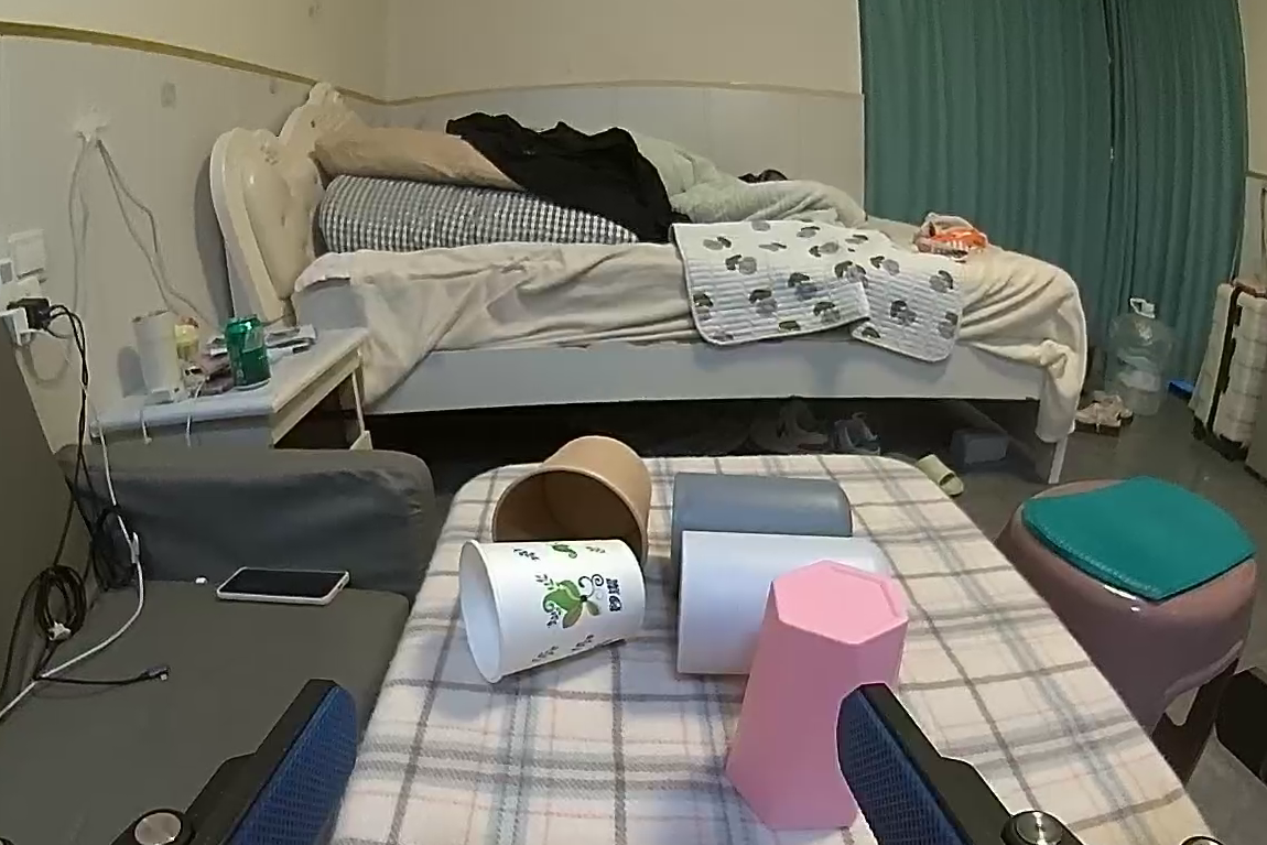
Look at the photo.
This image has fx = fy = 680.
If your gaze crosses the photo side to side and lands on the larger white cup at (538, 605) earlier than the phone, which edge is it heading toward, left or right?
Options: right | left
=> left
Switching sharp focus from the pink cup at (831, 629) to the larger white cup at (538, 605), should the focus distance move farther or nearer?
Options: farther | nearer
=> farther
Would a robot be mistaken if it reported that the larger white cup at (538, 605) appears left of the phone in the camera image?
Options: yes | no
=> yes
